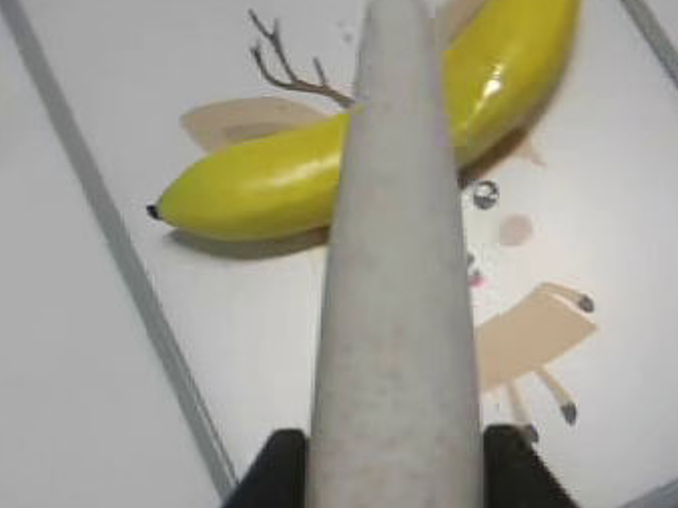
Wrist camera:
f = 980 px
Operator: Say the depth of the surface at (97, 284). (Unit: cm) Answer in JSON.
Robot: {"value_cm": 37.3}
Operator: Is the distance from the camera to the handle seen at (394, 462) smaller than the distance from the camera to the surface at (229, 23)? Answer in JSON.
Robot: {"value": true}
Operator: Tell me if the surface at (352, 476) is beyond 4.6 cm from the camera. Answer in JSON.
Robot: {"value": true}
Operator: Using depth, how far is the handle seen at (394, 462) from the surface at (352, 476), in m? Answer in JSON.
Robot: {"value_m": 0.004}
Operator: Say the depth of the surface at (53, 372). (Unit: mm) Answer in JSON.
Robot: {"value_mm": 366}
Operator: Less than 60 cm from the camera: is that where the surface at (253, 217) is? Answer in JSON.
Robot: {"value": true}
